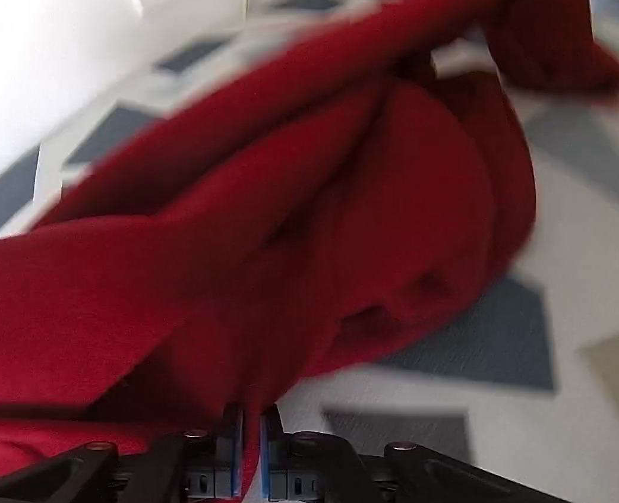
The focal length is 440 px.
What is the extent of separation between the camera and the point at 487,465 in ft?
0.468

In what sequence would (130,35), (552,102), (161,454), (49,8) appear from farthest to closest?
(130,35)
(49,8)
(552,102)
(161,454)

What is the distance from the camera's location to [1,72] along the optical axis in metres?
0.363

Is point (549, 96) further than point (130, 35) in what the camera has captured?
No

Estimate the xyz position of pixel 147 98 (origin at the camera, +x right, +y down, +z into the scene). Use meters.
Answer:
(-0.167, -0.169, 0.435)

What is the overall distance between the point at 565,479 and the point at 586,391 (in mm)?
40

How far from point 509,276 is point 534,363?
0.155ft

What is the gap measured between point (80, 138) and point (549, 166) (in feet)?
1.386

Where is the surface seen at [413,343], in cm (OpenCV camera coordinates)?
(4.6, 3.9, 18.5)

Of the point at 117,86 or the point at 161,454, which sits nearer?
the point at 161,454

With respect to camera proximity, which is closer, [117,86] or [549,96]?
[549,96]

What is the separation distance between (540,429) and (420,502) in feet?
0.360

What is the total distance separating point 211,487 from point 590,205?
245 millimetres

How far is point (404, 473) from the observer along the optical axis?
3.15 inches

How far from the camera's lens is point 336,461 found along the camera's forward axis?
86 millimetres

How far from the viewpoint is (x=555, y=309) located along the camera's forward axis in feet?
0.601

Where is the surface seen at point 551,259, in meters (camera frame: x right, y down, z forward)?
(0.124, 0.000, 0.201)

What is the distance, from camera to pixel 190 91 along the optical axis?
42.1cm

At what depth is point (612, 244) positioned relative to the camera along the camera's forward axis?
202 millimetres

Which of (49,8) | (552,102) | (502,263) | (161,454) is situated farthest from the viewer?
(49,8)

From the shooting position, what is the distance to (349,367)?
0.181m

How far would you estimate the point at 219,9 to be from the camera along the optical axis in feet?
1.764

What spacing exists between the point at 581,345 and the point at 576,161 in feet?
0.459
